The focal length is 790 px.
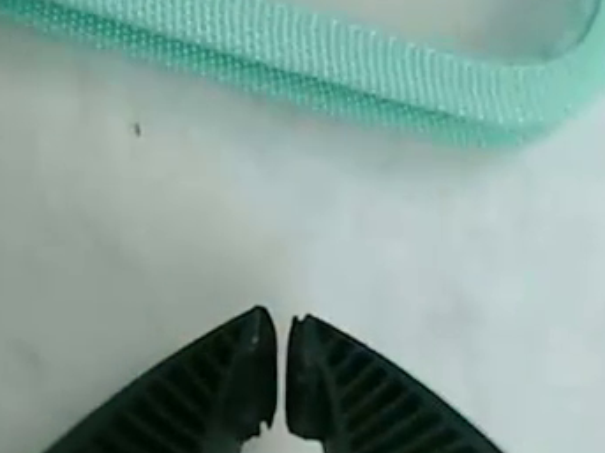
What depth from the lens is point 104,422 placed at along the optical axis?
10.8cm

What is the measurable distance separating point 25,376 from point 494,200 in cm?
10.2

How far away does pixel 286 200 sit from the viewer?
165 mm

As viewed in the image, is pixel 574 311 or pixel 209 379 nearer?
pixel 209 379

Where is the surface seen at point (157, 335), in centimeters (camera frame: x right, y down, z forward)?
(-2.9, 2.2, 15.9)

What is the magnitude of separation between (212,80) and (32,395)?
7.2 centimetres

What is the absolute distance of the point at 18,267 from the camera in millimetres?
158

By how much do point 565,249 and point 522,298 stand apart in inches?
0.57

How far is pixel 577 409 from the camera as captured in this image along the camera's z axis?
16.6 cm

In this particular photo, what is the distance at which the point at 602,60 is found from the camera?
0.151 meters

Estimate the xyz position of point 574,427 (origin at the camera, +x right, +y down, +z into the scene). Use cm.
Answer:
(5.8, 4.3, 16.6)

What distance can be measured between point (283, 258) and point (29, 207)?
51 millimetres

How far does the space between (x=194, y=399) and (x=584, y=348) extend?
91mm

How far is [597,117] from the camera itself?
17.3 centimetres

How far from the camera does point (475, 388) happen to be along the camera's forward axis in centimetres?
16.5

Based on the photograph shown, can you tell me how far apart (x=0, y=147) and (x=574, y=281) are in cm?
12.2

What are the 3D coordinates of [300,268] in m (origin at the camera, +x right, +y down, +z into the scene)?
(0.000, 0.009, 0.164)

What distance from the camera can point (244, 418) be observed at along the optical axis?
0.124 metres

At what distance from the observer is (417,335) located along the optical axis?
0.165m
